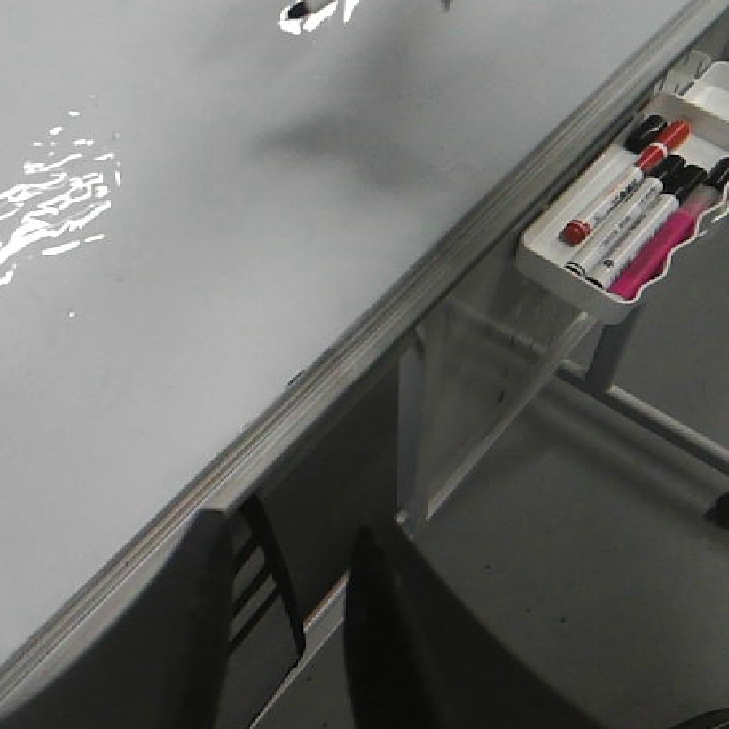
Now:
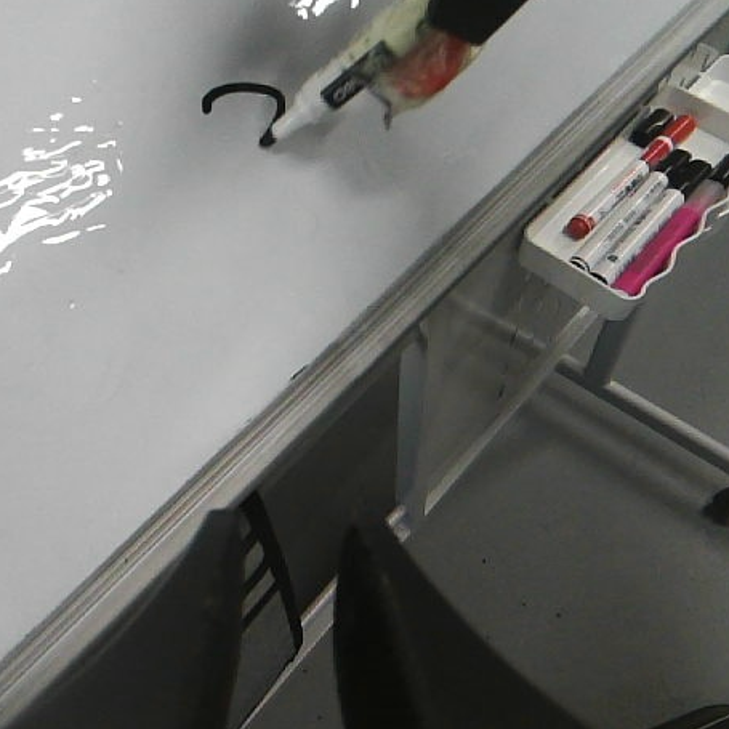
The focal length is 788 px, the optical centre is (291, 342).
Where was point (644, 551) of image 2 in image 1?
[648, 556]
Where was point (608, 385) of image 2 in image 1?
[609, 389]
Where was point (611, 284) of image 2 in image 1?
[606, 288]
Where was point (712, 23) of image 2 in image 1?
[704, 28]
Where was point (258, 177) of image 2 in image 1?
[255, 188]
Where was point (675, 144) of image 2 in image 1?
[669, 150]
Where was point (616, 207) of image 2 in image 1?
[611, 213]
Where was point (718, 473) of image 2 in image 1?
[721, 477]
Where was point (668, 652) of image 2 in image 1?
[673, 657]
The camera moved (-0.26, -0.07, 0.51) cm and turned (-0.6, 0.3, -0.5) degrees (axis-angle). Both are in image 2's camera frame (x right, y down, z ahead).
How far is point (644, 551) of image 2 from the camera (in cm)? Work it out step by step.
Match in image 1: (648, 556)
Lens distortion: small
Corrected for the turn = (648, 556) rotated by (0.6, -0.3, 0.5) degrees = (640, 550)
Shift in x = 640 - 644 = -4 px, too small to triangulate
Estimated depth: about 109.3 cm
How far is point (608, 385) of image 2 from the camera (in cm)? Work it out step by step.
Match in image 1: (609, 389)
Lens distortion: small
Corrected for the turn = (609, 389) rotated by (0.6, -0.3, 0.5) degrees = (604, 383)
Shift in x = 604 - 608 = -4 px, too small to triangulate
Estimated depth: about 115.6 cm
